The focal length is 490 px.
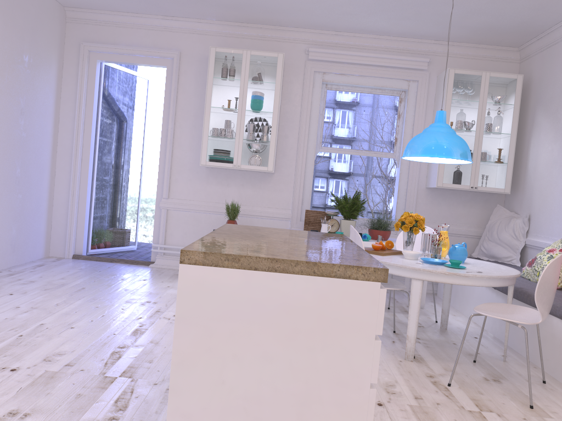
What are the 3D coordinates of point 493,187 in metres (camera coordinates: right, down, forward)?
(2.34, -0.26, 5.36)

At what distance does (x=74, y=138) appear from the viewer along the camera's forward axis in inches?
226

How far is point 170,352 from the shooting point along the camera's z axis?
117 inches

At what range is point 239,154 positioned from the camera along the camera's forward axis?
5.37 meters

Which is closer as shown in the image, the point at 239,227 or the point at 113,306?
the point at 239,227

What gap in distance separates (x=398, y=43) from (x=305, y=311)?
489 centimetres

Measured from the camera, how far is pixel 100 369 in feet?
8.63

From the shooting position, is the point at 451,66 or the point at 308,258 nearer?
the point at 308,258

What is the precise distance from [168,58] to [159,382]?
14.0 feet

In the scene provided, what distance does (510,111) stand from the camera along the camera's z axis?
17.5 ft

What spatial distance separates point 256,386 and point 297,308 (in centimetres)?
28

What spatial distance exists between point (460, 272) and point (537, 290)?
1.80 ft

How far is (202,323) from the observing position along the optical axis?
1531mm

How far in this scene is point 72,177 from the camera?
5759mm

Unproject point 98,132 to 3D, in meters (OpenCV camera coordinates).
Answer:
(-2.25, -0.96, 6.01)

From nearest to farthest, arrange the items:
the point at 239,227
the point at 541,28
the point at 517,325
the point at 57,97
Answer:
the point at 239,227
the point at 517,325
the point at 541,28
the point at 57,97

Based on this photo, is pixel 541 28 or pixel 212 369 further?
pixel 541 28

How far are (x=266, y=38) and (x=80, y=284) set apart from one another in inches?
134

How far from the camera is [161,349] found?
3.02m

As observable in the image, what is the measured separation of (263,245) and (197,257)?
14.4 inches

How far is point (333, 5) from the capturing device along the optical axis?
4.86 m

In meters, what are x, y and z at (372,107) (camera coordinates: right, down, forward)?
(1.11, -1.24, 5.87)

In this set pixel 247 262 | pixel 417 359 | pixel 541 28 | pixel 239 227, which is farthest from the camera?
pixel 541 28
